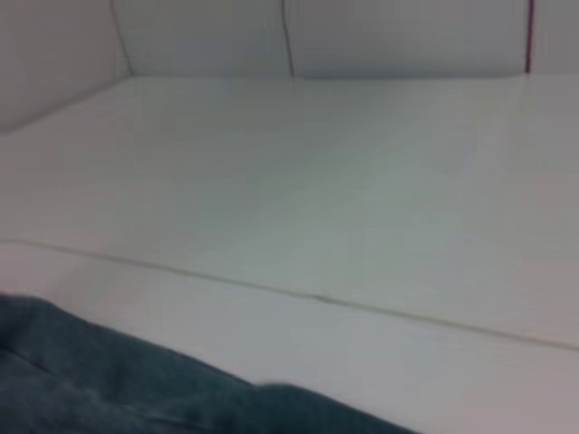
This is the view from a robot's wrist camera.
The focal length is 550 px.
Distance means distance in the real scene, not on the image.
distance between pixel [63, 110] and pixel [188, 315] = 73 cm
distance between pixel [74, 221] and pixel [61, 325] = 25 cm
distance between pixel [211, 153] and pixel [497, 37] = 48 cm
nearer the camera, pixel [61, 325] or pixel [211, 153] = Pixel [61, 325]
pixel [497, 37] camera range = 86 cm
